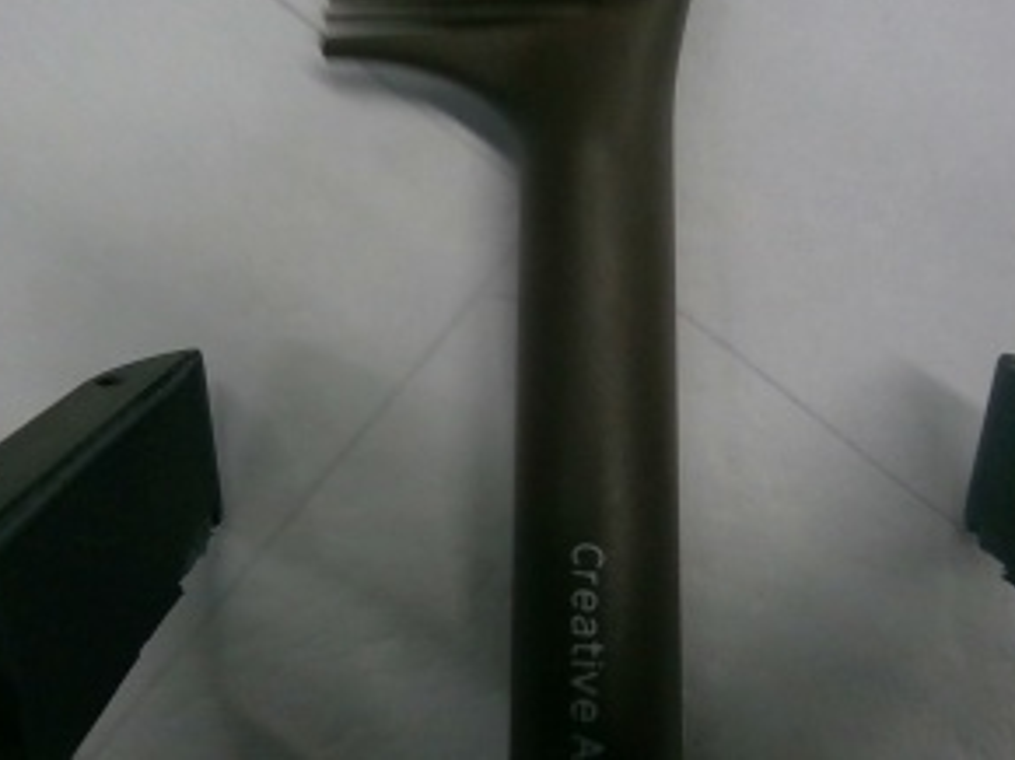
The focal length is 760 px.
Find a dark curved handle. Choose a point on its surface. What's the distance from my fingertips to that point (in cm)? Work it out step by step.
Where the fingertips would meet: pixel (580, 383), depth ≈ 11.2 cm
Dark curved handle: pixel (596, 611), depth ≈ 7.4 cm
Forward = object depth − fingertip depth = 7.4 − 11.2 = -3.8 cm
Right of the fingertips ≈ -0.1 cm
Down from the fingertips ≈ 2.0 cm
Distance = √(forward² + right² + down²) = √((-3.8)² + (-0.1)² + 2.0²) = 4.3 cm
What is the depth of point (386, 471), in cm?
10.0
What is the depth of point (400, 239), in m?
0.103
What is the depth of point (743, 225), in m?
0.103
